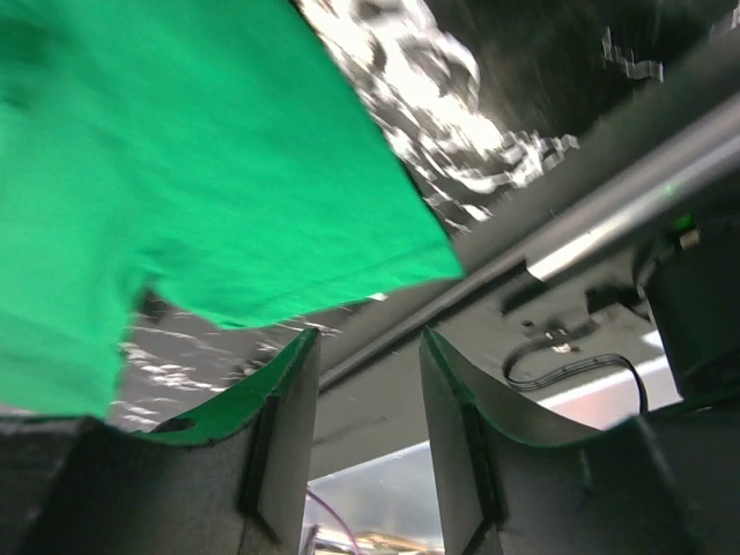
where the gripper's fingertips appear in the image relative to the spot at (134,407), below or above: Above.
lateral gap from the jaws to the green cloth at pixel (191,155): 0.078m to the left.
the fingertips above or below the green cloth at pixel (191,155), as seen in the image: Below.
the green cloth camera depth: 0.196m.
